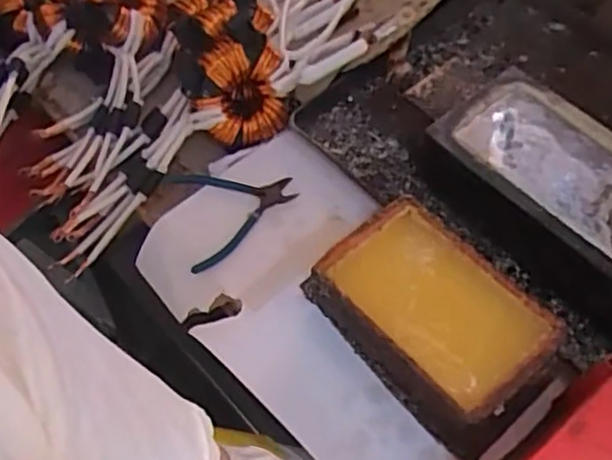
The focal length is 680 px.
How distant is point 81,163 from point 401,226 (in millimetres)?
378

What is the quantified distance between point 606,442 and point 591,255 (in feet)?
0.60

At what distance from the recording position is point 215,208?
736 mm

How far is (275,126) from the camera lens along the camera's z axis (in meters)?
0.79

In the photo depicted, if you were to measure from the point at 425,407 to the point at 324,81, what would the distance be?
379 millimetres

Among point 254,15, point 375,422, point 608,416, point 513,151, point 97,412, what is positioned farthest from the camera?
point 254,15

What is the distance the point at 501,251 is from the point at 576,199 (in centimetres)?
8.9

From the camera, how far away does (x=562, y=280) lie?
0.68m

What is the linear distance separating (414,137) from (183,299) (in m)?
0.32

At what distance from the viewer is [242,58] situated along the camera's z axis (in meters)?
0.74

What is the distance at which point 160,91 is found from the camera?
897 mm

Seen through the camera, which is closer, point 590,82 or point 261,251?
point 261,251

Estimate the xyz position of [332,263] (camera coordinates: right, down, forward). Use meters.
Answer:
(0.024, 0.031, 0.635)

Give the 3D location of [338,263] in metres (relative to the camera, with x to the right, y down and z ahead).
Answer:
(0.030, 0.031, 0.637)

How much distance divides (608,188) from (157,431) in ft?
1.72

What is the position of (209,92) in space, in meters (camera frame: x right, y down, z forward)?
(-0.108, -0.151, 0.757)

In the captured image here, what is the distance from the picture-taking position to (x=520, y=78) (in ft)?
2.43

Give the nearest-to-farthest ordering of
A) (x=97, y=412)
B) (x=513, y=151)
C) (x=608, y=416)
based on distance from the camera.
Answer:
(x=97, y=412)
(x=608, y=416)
(x=513, y=151)

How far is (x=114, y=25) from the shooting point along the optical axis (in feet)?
2.61

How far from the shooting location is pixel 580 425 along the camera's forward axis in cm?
51.1

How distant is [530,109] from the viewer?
0.72m

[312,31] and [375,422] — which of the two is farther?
[312,31]

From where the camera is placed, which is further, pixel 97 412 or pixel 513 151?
pixel 513 151
